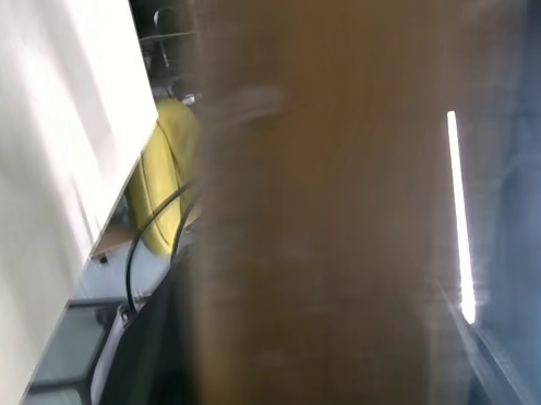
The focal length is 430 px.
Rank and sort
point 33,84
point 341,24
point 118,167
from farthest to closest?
point 118,167, point 33,84, point 341,24

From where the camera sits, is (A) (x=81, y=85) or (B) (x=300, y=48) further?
(A) (x=81, y=85)

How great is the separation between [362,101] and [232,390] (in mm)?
56

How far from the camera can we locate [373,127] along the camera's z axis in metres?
0.072

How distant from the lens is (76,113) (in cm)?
33.6

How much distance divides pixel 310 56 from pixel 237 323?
4.8 cm

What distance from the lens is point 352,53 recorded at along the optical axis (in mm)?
71

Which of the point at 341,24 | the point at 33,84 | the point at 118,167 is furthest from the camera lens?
the point at 118,167

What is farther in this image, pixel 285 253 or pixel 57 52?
pixel 57 52

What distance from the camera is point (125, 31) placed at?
0.521 m

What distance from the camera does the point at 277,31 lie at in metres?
0.071

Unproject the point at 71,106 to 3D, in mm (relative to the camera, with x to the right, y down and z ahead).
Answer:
(-153, -75, 326)

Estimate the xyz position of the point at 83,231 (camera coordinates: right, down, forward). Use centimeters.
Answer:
(-13.9, 2.1, 31.1)

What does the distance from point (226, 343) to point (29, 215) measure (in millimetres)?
214

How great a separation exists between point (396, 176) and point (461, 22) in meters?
0.027

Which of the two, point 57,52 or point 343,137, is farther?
point 57,52

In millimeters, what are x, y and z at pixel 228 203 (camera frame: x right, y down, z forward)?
(-7, 0, 75)

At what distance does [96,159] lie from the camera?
0.363 m

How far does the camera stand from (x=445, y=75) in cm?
7.1

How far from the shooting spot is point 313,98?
0.236 feet

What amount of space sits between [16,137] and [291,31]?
23.0cm

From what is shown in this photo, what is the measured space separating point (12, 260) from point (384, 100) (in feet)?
0.726

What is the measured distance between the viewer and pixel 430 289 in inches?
2.95
